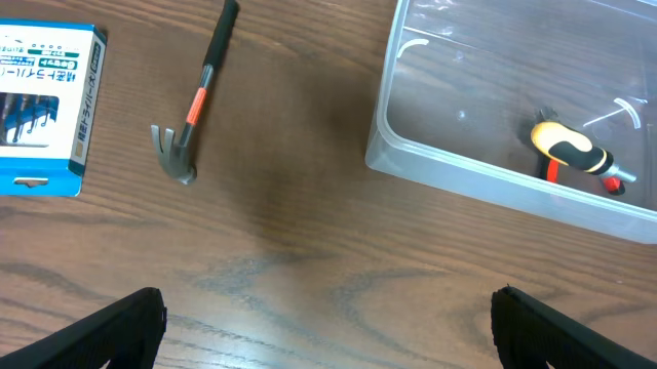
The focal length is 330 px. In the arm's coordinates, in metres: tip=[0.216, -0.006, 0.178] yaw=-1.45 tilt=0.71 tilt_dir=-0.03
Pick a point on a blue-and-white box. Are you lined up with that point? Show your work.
Blue-and-white box: pixel (51, 51)
Spot straight below the gripper: (298, 280)
Gap right in the picture: about -0.214 m
Gap up in the picture: about 0.183 m
Picture right, in the arm's axes = (cos(yaw), sin(yaw)) = (cos(-1.45), sin(-1.45)) = (0.121, -0.993)
Picture up, in the arm's axes = (-sin(yaw), cos(yaw)) = (0.993, 0.121)
Move = gap right * picture right + gap up * picture up = -0.214 * (0.121, -0.993) + 0.183 * (0.993, 0.121) = (0.156, 0.235) m
Target = tip + move = (0.216, -0.006) + (0.156, 0.235) = (0.372, 0.229) m
Distance to move = sqrt(0.156^2 + 0.235^2) = 0.282 m
Lined up (within 0.02 m)? 0.282 >= 0.02, so no
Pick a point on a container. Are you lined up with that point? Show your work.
Container: pixel (491, 59)
Spot straight below the gripper: (298, 280)
Gap right in the picture: about 0.197 m
Gap up in the picture: about 0.226 m
Picture right, in the arm's axes = (cos(yaw), sin(yaw)) = (cos(-1.45), sin(-1.45)) = (0.121, -0.993)
Picture up, in the arm's axes = (-sin(yaw), cos(yaw)) = (0.993, 0.121)
Move = gap right * picture right + gap up * picture up = 0.197 * (0.121, -0.993) + 0.226 * (0.993, 0.121) = (0.248, -0.168) m
Target = tip + move = (0.216, -0.006) + (0.248, -0.168) = (0.464, -0.174) m
Distance to move = sqrt(0.248^2 + (-0.168)^2) = 0.300 m
Lined up (within 0.02 m)? 0.300 >= 0.02, so no
